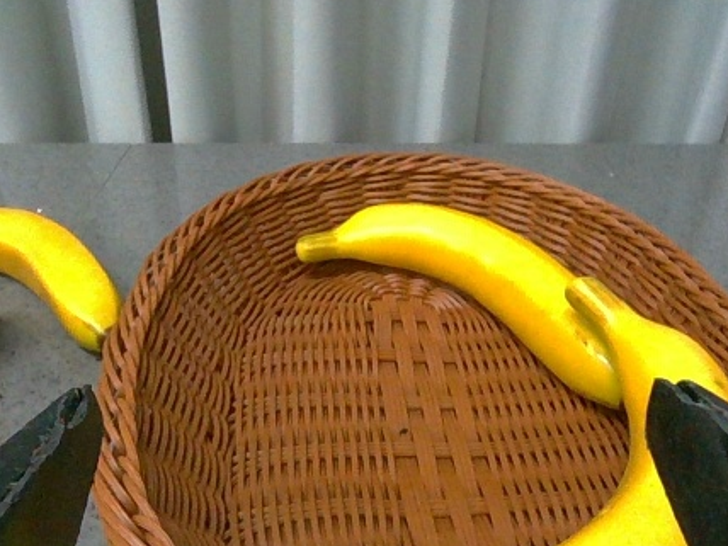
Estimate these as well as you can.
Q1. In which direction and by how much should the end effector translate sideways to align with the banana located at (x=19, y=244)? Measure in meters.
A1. 0.172 meters left

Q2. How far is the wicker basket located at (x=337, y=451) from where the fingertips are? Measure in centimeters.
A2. approximately 19.3 centimeters

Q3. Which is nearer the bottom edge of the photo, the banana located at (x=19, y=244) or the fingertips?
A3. the fingertips

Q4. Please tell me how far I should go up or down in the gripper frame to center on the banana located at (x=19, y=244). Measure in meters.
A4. 0.126 meters down

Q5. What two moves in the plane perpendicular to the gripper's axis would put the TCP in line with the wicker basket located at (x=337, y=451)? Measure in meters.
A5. 0.008 meters right, 0.146 meters down

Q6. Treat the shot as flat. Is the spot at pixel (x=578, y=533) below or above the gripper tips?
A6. below

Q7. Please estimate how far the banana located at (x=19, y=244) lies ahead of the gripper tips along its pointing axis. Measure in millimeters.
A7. approximately 267 millimeters

